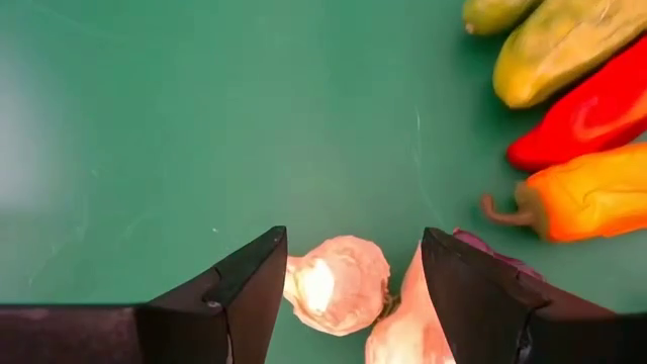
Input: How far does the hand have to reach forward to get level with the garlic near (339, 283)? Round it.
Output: 1 cm.
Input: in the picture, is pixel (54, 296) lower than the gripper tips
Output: Yes.
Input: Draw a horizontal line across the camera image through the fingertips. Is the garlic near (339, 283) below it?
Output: Yes.
